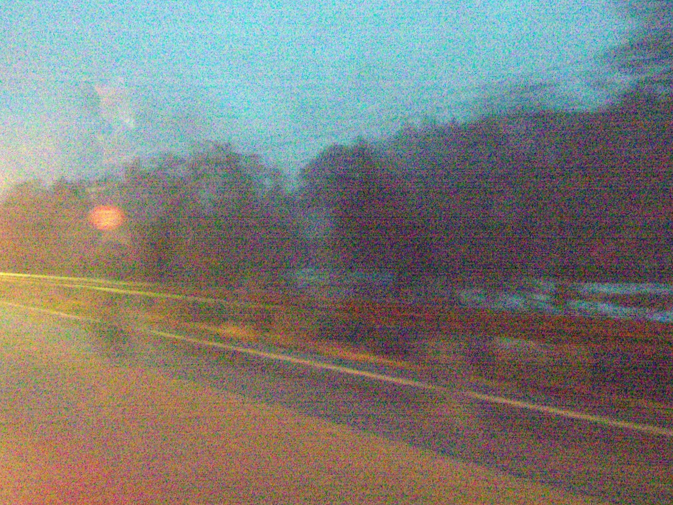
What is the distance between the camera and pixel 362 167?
35726 mm

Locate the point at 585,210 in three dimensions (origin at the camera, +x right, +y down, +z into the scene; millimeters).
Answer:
(12537, -2058, 25479)

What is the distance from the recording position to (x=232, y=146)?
51245 mm

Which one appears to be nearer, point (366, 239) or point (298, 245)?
point (366, 239)

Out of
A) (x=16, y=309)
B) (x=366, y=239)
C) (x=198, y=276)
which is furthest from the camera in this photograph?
(x=198, y=276)

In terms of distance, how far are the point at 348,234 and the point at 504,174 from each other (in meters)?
12.1

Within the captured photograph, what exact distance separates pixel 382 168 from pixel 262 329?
13791 millimetres

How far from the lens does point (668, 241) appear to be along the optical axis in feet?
78.2

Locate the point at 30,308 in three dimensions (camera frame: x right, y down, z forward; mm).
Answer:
(-7904, 1413, 13656)

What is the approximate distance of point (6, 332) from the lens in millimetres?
9899

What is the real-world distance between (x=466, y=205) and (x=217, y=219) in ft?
101

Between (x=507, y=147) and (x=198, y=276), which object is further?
(x=198, y=276)

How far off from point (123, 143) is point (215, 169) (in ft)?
137

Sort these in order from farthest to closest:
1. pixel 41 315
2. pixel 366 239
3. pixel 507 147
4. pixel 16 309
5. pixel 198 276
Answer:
pixel 198 276 > pixel 366 239 > pixel 507 147 > pixel 16 309 > pixel 41 315

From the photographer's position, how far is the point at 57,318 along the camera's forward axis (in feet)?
37.8

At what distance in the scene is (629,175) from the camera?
71.2 feet

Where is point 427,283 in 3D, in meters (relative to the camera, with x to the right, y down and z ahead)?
(7.36, 2.43, 41.28)

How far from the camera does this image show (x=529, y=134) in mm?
27723

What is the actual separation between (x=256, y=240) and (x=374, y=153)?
1668 cm

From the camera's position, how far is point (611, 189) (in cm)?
2448

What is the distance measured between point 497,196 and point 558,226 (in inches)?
191

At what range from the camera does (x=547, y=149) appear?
83.4ft

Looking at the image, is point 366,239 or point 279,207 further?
point 279,207
